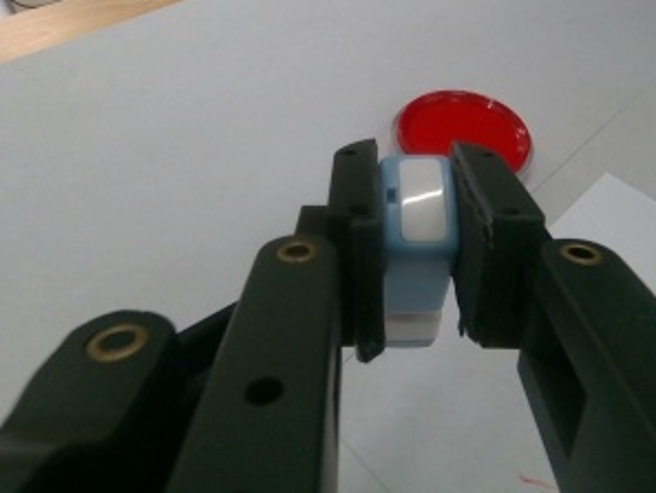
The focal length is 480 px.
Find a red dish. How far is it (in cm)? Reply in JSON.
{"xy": [464, 129], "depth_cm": 27.4}
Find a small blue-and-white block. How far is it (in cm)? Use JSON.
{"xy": [418, 246], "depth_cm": 10.0}
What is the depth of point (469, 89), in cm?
32.0
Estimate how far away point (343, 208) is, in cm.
8.9
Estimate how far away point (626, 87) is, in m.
0.337
